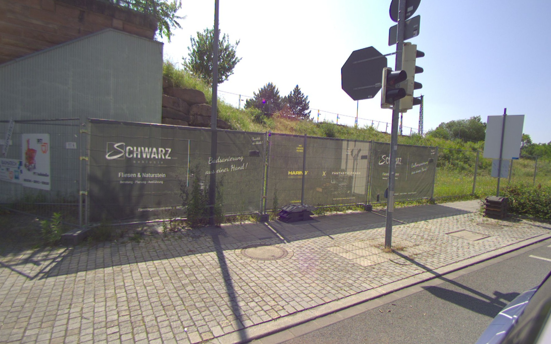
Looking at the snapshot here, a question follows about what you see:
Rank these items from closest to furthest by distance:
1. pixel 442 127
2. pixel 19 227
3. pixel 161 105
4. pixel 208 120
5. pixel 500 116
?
pixel 19 227 < pixel 500 116 < pixel 161 105 < pixel 208 120 < pixel 442 127

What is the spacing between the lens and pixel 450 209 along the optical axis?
360 inches

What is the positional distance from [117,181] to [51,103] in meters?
4.22

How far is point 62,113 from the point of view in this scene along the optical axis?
764cm

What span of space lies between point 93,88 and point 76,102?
0.59 m

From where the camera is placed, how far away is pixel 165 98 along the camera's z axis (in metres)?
10.2

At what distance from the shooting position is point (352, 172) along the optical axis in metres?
8.13

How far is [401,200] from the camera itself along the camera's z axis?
9813 millimetres

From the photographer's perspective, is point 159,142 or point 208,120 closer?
point 159,142

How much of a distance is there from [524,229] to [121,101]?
1085 centimetres

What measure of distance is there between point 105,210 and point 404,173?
8.27 m

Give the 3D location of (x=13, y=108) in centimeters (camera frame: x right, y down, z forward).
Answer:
(-635, -150, 704)

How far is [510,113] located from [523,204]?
8.39 feet

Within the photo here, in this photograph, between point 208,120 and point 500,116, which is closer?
point 500,116

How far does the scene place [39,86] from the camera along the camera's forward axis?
7.33 m

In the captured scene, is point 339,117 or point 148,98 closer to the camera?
point 148,98

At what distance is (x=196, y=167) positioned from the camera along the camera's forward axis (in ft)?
19.3

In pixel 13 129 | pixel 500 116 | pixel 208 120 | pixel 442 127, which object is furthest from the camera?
pixel 442 127

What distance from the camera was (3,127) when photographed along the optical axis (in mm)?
6964

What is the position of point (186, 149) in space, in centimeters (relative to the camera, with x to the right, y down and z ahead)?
(-175, -43, 570)

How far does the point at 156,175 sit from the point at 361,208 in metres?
5.78

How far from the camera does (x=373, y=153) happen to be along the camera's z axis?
8.37 metres

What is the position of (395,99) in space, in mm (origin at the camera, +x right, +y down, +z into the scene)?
(1971, -1152, 4806)
